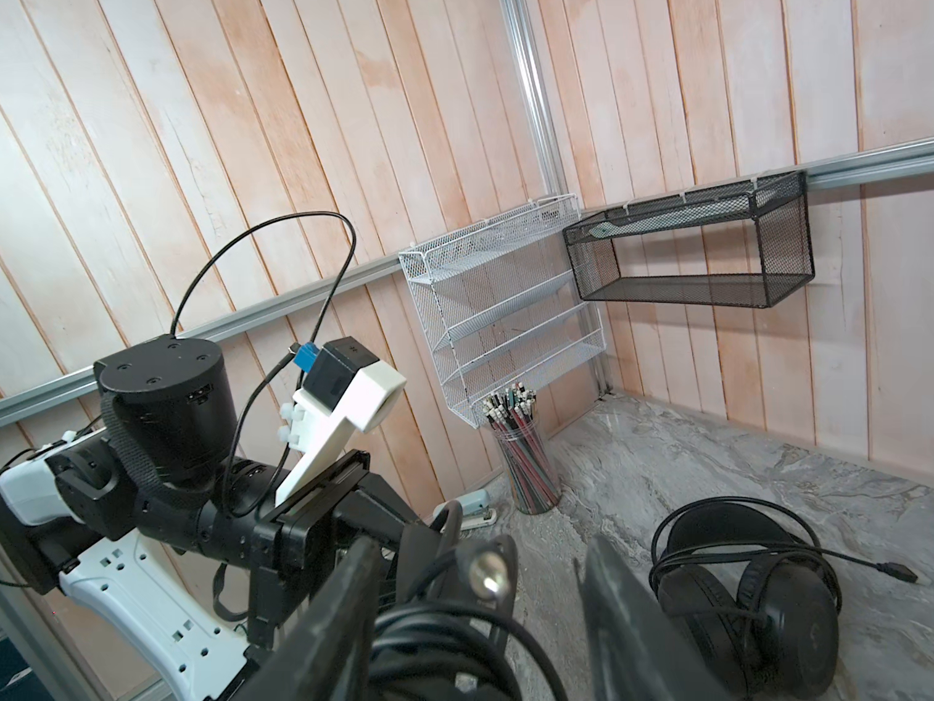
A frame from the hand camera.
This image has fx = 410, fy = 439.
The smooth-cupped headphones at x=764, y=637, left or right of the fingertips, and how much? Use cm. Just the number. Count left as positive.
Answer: -24.4
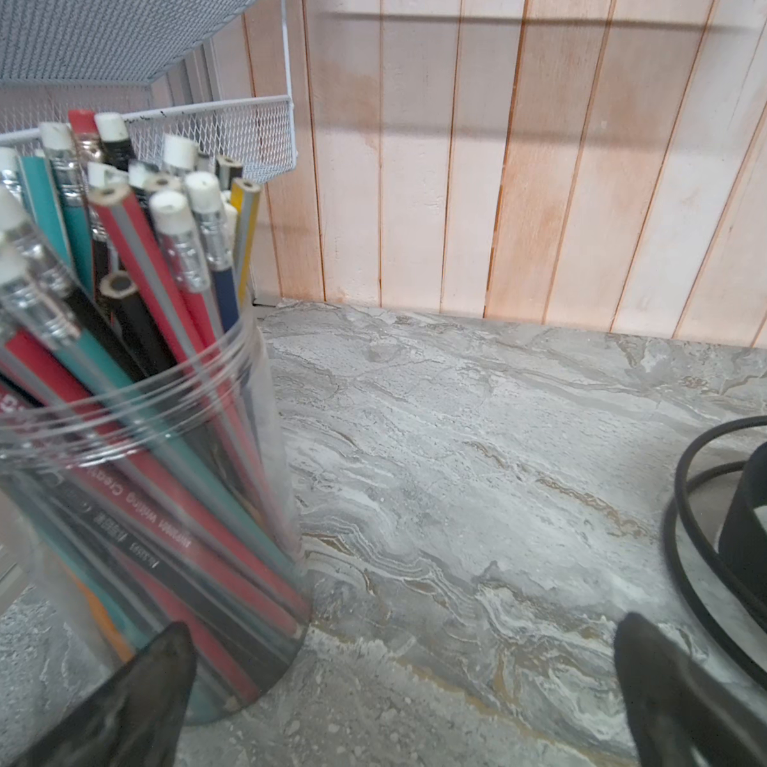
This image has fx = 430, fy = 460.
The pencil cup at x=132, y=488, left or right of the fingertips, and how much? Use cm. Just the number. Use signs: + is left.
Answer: 6.8
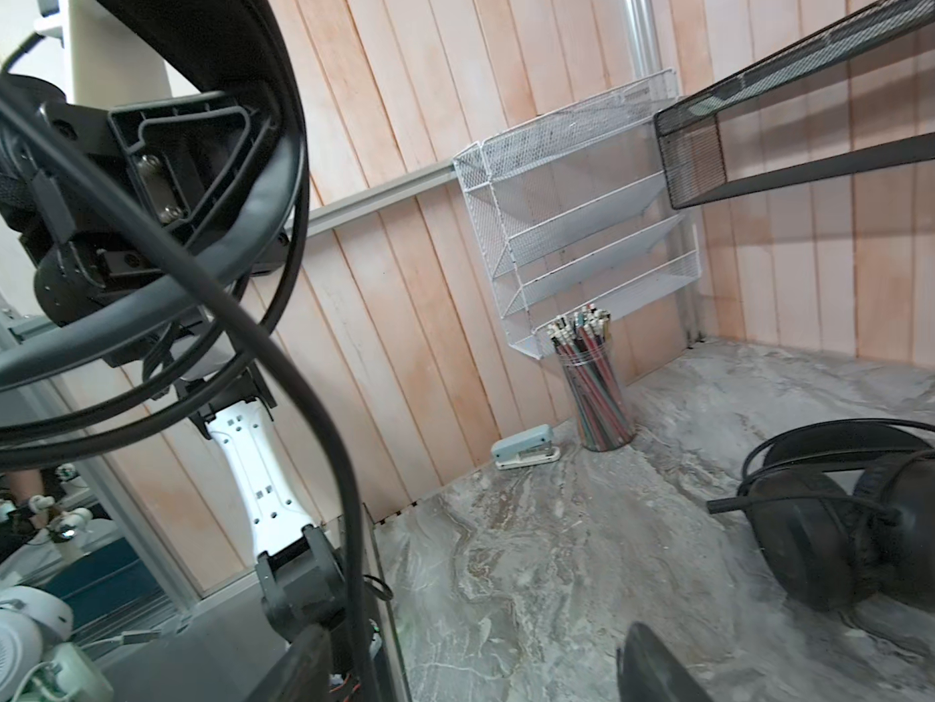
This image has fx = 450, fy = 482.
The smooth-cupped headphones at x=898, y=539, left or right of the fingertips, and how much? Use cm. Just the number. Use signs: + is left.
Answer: -29.4
